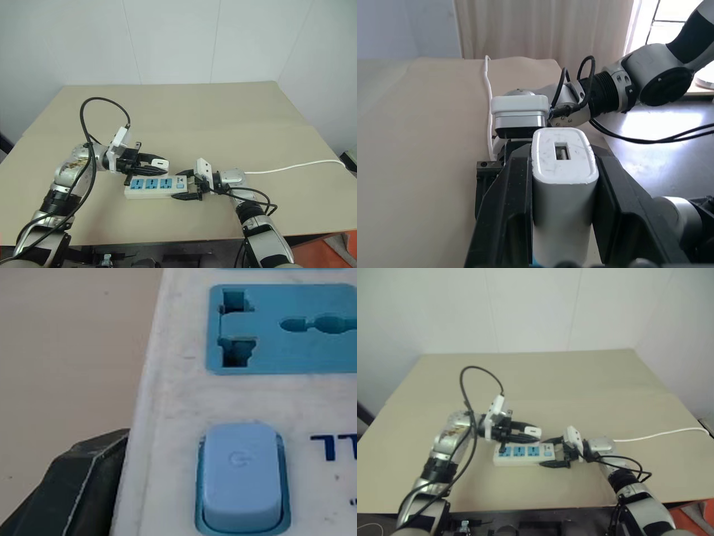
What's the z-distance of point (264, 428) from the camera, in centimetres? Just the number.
7.4

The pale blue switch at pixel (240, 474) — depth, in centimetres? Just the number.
6.9

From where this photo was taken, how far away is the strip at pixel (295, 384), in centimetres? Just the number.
8.5

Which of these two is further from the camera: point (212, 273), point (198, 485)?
point (212, 273)

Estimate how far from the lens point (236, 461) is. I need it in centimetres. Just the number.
7.1

